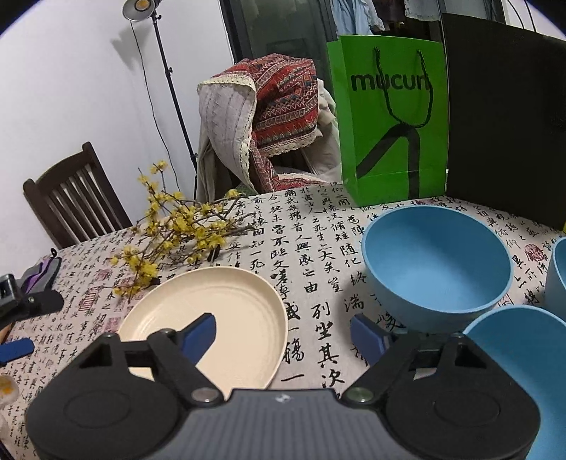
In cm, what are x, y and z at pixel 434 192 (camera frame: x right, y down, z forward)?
(27.5, -11.5, 41.4)

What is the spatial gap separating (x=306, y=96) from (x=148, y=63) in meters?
1.158

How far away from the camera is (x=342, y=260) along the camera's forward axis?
1.100 ft

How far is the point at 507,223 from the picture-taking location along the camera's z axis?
1.058ft

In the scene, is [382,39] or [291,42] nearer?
[382,39]

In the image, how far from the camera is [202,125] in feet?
3.204

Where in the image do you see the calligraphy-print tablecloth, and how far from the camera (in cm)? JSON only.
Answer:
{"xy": [318, 255], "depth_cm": 35.3}

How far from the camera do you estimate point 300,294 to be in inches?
11.93

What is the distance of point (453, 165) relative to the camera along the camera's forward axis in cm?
37.0

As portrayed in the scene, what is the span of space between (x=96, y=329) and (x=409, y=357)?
40.6cm

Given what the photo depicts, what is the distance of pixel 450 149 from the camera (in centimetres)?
35.6

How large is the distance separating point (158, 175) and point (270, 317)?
5.207 feet

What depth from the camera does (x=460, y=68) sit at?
0.258 meters

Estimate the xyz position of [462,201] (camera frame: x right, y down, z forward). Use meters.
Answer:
(0.323, -0.098, 0.392)

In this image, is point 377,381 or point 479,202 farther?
point 479,202

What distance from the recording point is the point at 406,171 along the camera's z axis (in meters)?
0.390

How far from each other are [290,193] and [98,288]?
0.411 m

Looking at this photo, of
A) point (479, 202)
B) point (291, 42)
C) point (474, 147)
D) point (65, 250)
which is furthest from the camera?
point (291, 42)
